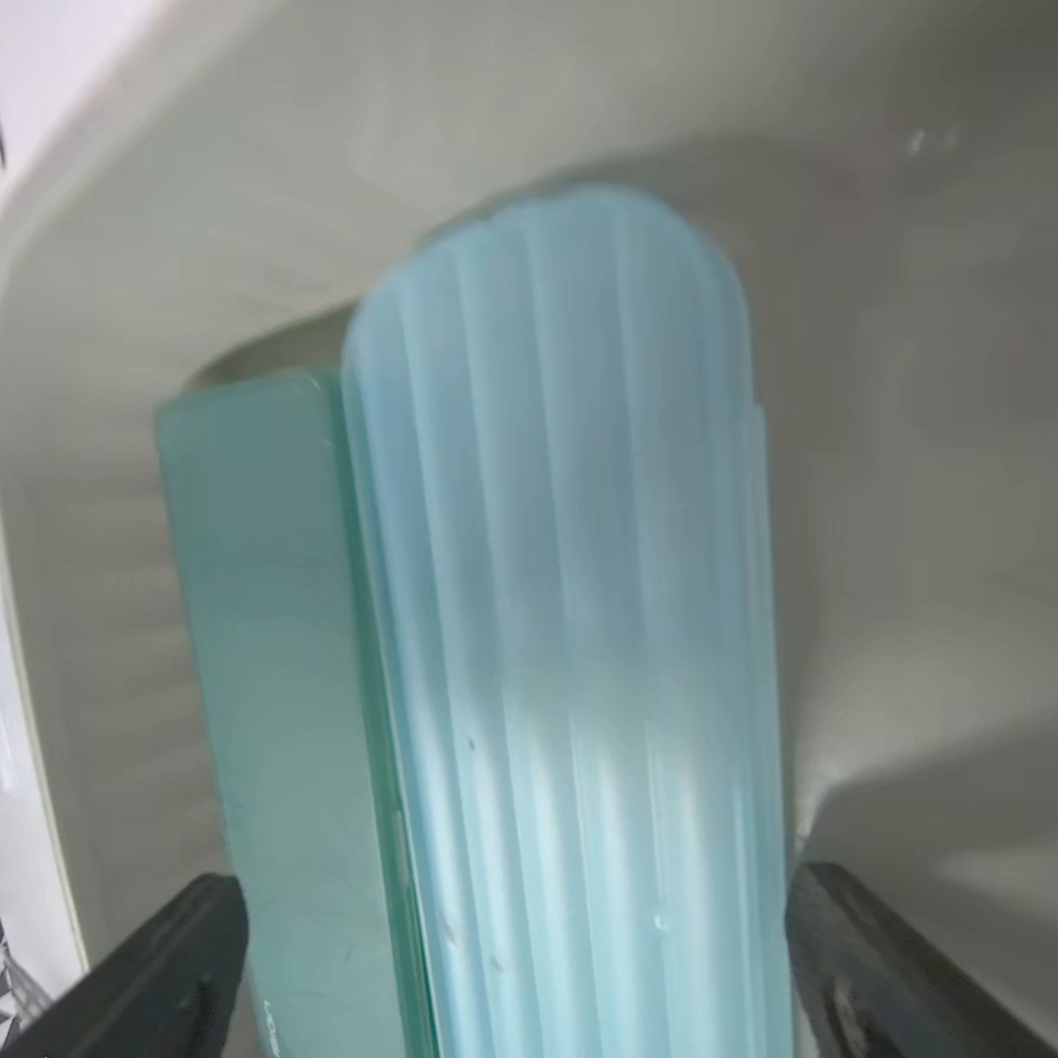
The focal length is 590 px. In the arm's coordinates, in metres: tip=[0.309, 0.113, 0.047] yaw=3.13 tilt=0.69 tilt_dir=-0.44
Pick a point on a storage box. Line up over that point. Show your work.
Storage box: at (137, 230)
Spot straight below the gripper: (524, 855)
Error right in the image ≈ -0.062 m
Error up in the image ≈ 0.098 m
Image right, in the arm's axes = (cos(yaw), sin(yaw)) = (cos(3.13), sin(3.13)) = (-1.000, 0.012)
Image up, in the arm's axes = (-sin(yaw), cos(yaw)) = (-0.012, -1.000)
Move = error right * image right + error up * image up = -0.062 * (-1.000, 0.012) + 0.098 * (-0.012, -1.000) = (0.061, -0.099) m
New position = tip + move = (0.309, 0.113) + (0.061, -0.099) = (0.370, 0.014) m
Distance to move = sqrt(0.061^2 + (-0.099)^2) = 0.116 m
Lined up before moving (within 0.02 m)? 0.116 >= 0.02, so no
